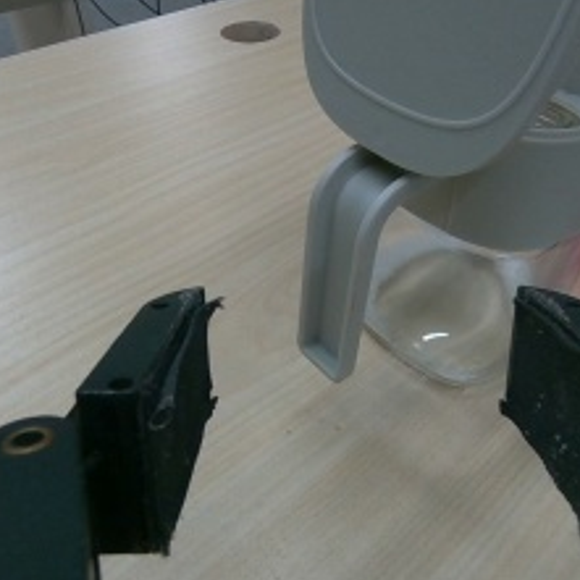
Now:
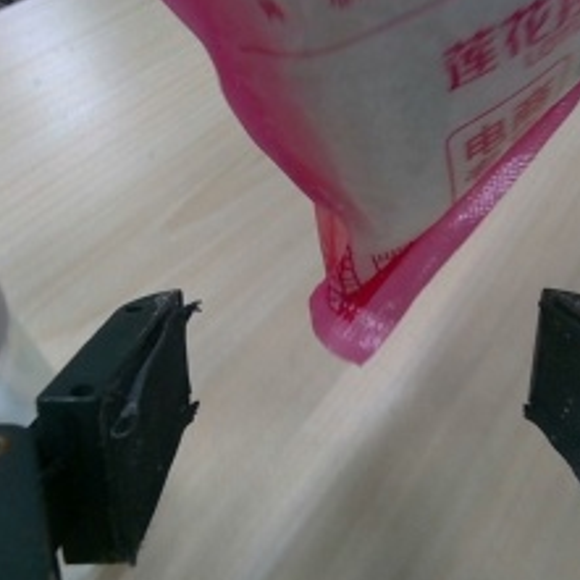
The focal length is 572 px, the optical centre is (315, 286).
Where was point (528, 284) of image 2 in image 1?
out of view
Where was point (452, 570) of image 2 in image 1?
out of view
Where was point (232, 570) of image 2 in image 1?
out of view
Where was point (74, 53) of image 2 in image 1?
hidden
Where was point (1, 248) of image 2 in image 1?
hidden
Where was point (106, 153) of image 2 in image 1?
hidden
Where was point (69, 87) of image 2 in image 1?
hidden
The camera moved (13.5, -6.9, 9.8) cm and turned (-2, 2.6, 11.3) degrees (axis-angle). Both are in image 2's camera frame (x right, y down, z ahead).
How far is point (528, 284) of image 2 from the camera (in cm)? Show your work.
In image 1: out of view, so can't triangulate
Estimated depth ≈ 18.2 cm
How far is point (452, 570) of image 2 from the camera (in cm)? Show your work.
In image 1: out of view, so can't triangulate
Estimated depth ≈ 12.5 cm
